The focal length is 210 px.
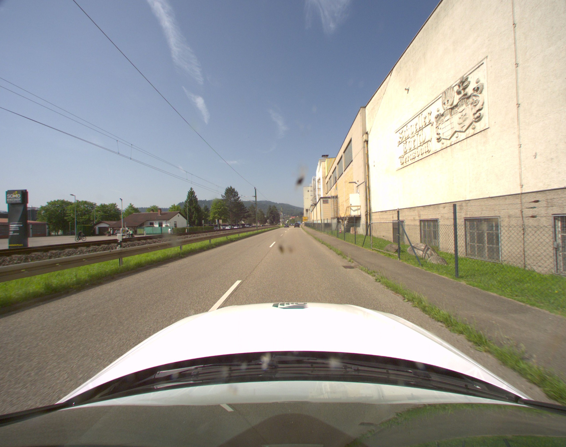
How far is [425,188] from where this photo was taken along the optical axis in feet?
36.3

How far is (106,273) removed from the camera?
6086 mm

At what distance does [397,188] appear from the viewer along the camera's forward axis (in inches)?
539

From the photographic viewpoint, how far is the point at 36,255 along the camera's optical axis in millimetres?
8736

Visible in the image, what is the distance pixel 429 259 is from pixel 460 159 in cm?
471

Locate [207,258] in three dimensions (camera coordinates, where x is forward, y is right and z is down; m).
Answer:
(9.67, -3.60, 1.65)

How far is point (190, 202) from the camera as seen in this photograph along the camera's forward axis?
67.3 meters

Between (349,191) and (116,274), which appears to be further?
(349,191)

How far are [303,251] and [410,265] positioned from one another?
5611 millimetres

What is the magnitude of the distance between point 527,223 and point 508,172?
1729 millimetres

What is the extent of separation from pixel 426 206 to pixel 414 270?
6.24 m

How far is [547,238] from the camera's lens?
5.98 m

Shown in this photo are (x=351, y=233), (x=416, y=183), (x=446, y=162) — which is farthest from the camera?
(x=351, y=233)

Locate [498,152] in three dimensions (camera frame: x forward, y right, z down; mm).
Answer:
(7306, 7304, -2359)

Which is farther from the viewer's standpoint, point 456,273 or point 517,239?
point 517,239

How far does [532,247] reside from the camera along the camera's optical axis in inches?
251

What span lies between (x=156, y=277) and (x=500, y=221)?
1140 cm

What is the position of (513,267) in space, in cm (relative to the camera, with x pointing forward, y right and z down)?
(613, 656, 129)

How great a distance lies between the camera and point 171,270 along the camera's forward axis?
7.30 meters

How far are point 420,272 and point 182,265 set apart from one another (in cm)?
806

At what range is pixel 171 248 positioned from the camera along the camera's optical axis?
10454 millimetres

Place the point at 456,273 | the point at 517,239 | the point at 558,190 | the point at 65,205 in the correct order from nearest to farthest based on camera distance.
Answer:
the point at 456,273 < the point at 558,190 < the point at 517,239 < the point at 65,205

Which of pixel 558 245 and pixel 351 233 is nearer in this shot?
pixel 558 245
